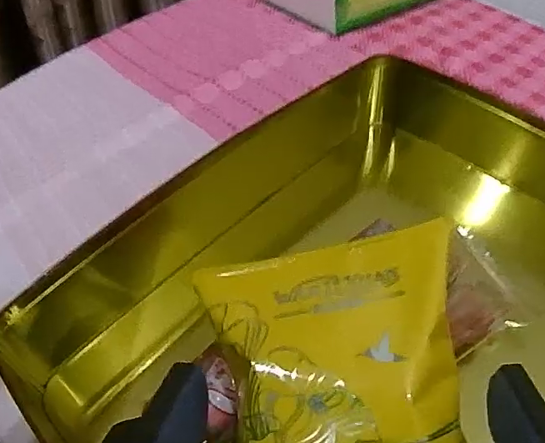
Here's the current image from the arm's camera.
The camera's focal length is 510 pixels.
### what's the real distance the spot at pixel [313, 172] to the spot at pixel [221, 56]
around 153 millimeters

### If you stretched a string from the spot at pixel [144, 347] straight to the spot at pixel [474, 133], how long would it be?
around 189 millimeters

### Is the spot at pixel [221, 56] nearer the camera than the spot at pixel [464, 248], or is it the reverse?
the spot at pixel [464, 248]

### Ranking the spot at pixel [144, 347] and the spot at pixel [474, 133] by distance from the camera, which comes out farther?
the spot at pixel [474, 133]

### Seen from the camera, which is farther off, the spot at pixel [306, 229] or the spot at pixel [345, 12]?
the spot at pixel [345, 12]

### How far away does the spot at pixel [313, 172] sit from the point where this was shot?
around 262 millimeters

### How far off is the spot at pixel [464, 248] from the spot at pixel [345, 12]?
around 226 millimeters

